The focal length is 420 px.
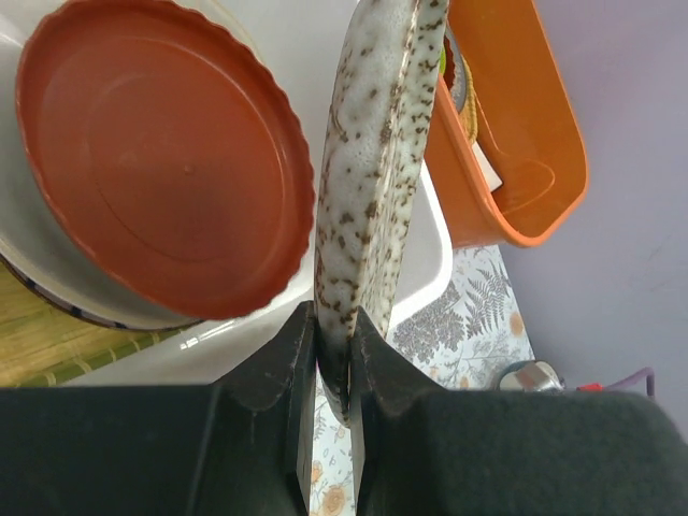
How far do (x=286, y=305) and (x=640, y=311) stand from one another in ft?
1.778

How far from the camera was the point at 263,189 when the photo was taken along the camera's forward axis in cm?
27.4

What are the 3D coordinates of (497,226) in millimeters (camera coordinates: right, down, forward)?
(148, -33, 385)

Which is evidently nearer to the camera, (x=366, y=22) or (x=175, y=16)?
(x=366, y=22)

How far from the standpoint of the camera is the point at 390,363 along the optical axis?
90 mm

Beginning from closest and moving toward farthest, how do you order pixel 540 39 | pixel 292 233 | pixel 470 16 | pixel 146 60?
1. pixel 146 60
2. pixel 292 233
3. pixel 540 39
4. pixel 470 16

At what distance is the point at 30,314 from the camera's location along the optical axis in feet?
0.839

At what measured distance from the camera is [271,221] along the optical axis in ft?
0.896

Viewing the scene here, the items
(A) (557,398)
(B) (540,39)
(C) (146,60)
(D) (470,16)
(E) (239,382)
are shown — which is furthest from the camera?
(D) (470,16)

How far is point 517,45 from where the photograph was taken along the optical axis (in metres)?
0.547

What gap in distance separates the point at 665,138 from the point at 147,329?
2.076 ft

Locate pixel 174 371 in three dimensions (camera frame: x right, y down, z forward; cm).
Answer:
(-11.2, 7.6, 29.3)

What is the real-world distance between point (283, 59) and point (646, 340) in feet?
2.100

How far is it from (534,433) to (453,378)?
0.569 meters

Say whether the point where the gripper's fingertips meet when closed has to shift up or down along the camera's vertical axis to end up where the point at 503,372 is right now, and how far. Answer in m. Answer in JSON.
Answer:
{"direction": "down", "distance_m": 0.144}

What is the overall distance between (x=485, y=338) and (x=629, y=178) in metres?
0.294

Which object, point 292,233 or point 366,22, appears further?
point 292,233

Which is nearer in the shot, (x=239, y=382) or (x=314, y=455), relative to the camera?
(x=239, y=382)

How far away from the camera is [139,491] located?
0.029 m

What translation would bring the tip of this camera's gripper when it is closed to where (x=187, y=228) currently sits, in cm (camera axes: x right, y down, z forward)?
(-7.9, -3.6, 8.0)

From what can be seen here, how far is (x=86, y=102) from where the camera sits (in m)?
0.197

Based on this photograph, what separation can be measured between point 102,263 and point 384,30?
0.152 m

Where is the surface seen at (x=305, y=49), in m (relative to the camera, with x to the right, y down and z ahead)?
(-0.024, -0.172, 0.341)

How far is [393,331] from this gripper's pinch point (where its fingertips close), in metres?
0.371

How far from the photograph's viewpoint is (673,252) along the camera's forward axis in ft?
1.843

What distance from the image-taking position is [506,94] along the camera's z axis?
0.578 meters

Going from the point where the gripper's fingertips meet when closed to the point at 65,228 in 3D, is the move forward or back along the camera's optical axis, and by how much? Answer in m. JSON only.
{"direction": "forward", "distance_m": 0.023}
